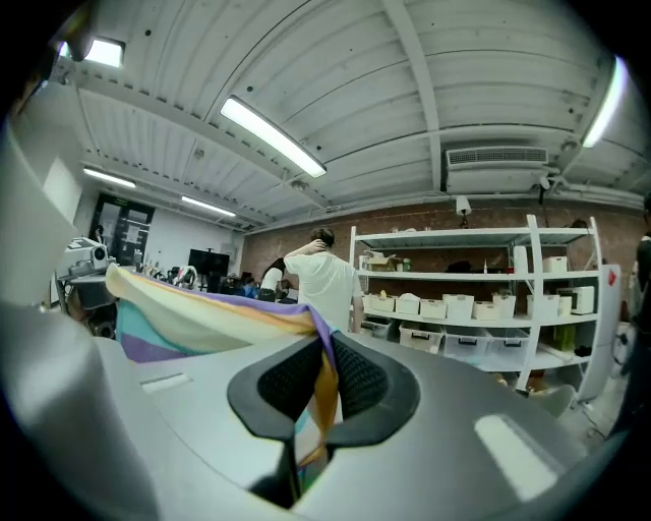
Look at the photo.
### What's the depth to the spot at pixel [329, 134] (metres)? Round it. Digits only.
1.5

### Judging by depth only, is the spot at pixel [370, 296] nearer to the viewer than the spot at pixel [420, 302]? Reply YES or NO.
NO

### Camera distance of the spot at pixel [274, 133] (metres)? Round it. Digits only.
1.1

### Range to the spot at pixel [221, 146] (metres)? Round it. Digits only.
1.4

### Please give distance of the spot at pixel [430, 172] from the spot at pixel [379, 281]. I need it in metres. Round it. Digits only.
1.8

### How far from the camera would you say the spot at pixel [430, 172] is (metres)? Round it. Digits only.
1.8

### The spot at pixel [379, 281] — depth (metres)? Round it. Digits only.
2.2

